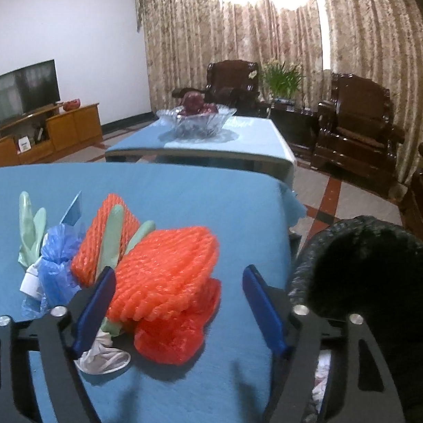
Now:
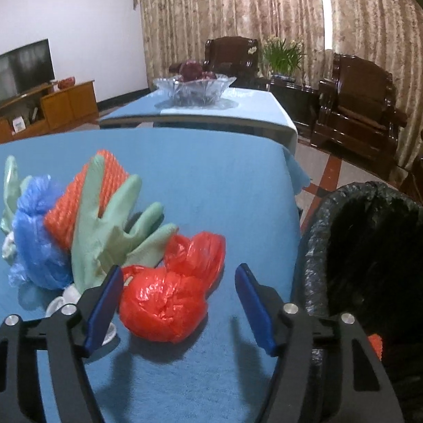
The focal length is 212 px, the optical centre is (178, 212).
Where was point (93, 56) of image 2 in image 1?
[98, 78]
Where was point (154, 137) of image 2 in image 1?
[158, 175]
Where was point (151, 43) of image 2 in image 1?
[154, 66]
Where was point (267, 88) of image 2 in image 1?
[268, 113]
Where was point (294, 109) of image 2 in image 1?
[294, 132]
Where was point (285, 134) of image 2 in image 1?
[283, 166]
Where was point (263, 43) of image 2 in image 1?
[263, 66]
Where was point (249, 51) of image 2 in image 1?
[250, 75]
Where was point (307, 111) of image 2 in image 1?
[306, 133]
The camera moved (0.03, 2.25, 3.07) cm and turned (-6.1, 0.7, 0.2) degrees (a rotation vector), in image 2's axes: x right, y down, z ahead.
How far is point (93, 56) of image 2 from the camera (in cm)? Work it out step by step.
In image 1: (98, 78)
Lens distortion: too large to triangulate
Estimated depth ≈ 239.4 cm
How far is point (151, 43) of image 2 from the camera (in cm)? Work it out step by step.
In image 1: (154, 66)
Lens distortion: too large to triangulate
Estimated depth ≈ 279.5 cm
